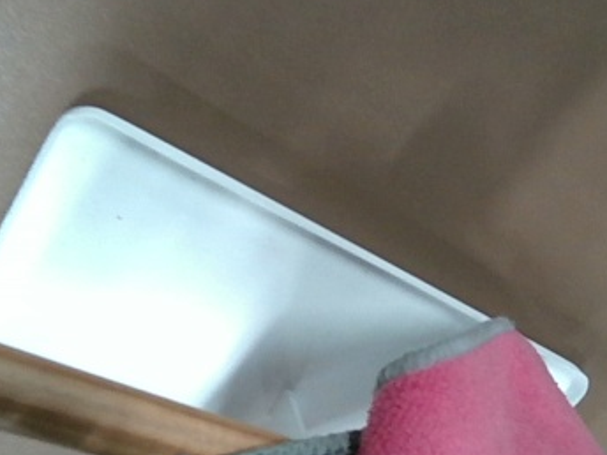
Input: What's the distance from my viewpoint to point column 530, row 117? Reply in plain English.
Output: About 0.239 m.
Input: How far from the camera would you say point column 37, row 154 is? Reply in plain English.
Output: 0.212 m, roughly.
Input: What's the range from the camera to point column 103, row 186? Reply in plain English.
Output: 0.215 m.
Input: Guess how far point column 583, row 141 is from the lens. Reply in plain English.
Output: It's 0.248 m away.
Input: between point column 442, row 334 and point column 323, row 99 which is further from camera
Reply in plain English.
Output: Point column 442, row 334 is more distant.
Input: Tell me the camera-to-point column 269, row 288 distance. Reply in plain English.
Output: I'd estimate 0.242 m.
